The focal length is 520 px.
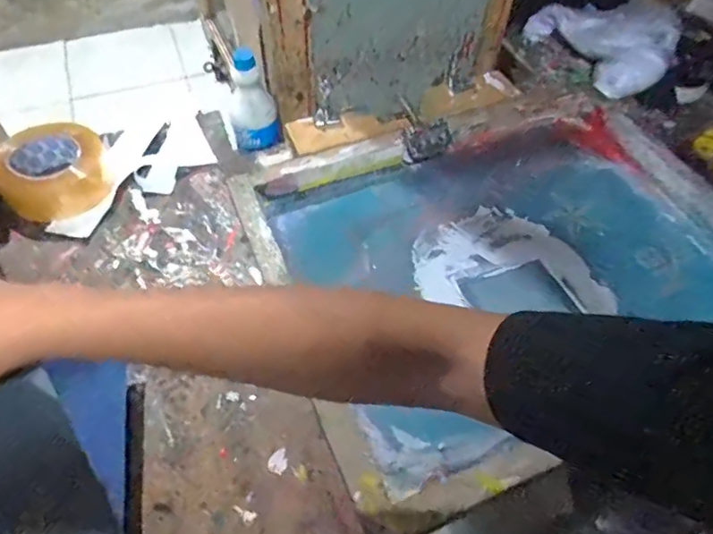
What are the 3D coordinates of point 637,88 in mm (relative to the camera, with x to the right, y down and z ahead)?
(401, -255, 747)

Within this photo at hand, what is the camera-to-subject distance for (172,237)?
2.085ft

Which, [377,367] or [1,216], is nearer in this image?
[377,367]

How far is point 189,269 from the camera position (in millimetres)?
608

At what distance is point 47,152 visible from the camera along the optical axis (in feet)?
2.23

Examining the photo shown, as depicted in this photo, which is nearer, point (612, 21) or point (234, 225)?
point (234, 225)

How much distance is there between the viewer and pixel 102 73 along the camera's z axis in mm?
1901

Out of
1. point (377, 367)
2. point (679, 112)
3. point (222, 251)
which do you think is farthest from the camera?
point (679, 112)

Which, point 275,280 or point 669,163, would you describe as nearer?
point 275,280

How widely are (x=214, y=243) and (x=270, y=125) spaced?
0.28 m

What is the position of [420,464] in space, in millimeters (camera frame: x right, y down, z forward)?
(58, 180, 475)

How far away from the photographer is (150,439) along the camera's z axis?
49.8 cm

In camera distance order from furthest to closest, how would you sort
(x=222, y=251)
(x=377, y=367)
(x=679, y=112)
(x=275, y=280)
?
(x=679, y=112) > (x=222, y=251) > (x=275, y=280) > (x=377, y=367)

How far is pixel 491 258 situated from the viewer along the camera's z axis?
609 millimetres

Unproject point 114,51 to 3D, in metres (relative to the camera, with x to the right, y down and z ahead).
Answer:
(-0.876, -0.779, 1.895)

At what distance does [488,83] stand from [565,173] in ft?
0.54

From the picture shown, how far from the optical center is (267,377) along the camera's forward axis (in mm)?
330

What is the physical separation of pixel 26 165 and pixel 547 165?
2.226 ft

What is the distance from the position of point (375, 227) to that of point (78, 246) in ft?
1.17

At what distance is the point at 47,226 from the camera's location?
0.64m

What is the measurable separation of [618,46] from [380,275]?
466 millimetres

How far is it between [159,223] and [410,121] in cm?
34.7

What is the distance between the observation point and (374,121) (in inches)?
27.39
